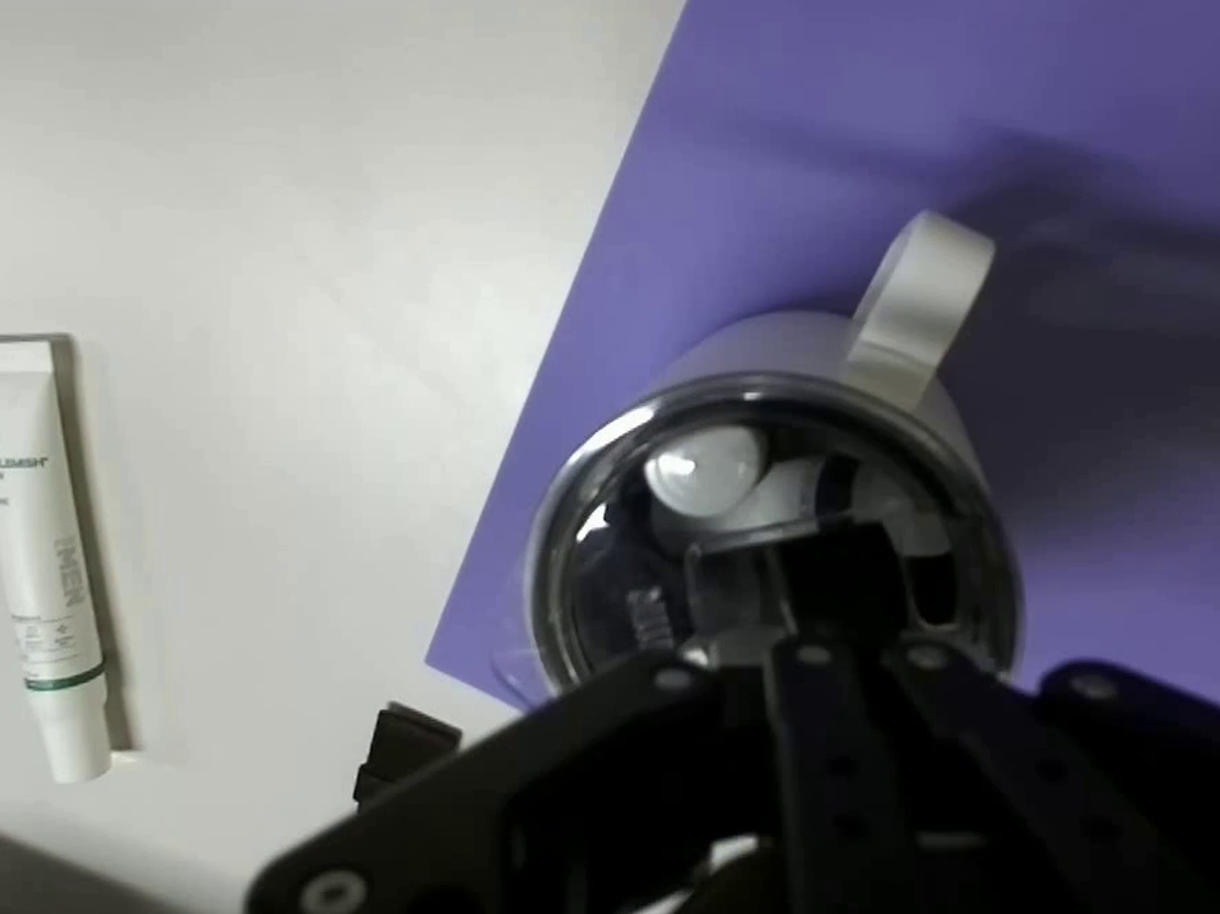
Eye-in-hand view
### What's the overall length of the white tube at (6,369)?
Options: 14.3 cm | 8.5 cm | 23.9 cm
14.3 cm

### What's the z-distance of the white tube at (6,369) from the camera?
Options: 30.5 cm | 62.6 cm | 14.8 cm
30.5 cm

